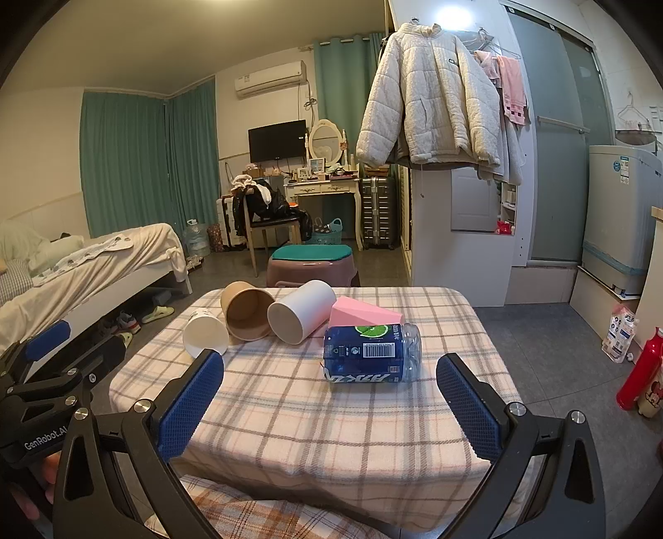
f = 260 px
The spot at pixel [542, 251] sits 116.4 cm from the camera.
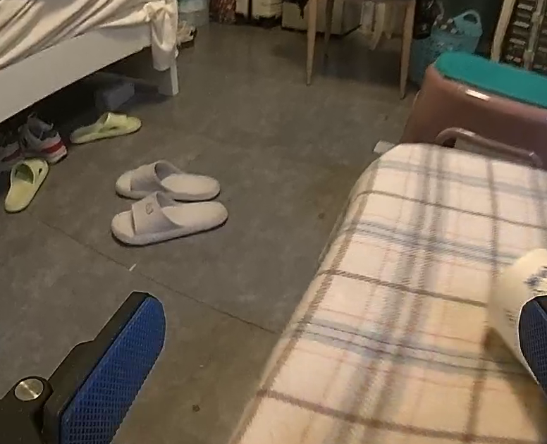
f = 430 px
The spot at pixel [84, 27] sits 116.0 cm from the camera.
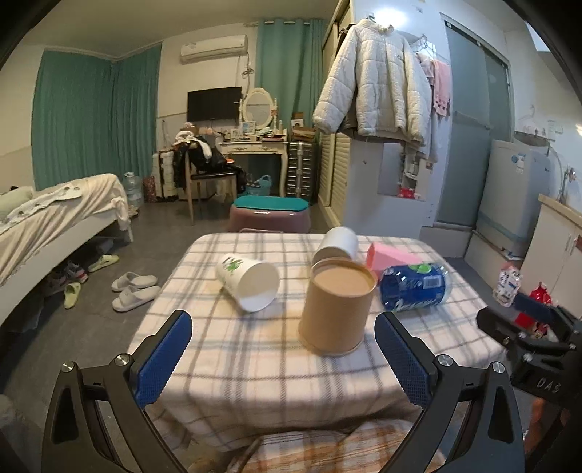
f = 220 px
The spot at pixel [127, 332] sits 78.0 cm from the camera.
